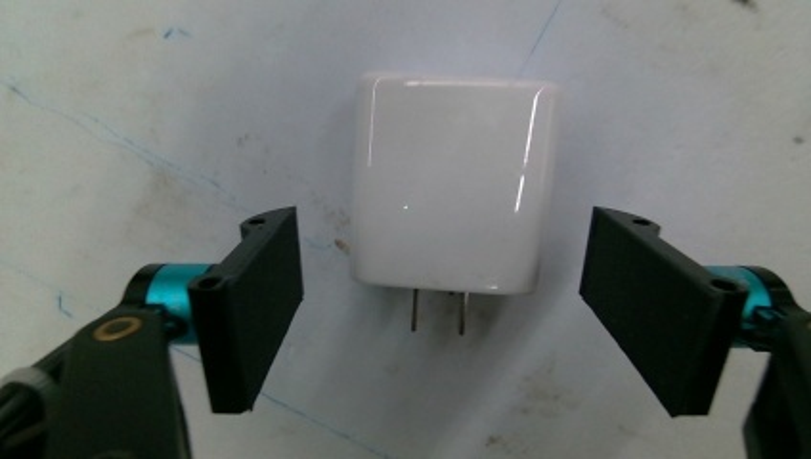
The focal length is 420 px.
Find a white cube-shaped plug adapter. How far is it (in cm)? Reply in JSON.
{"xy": [454, 155], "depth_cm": 9.6}
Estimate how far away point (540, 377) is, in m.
0.129
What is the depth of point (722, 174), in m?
0.117
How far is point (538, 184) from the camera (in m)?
0.097
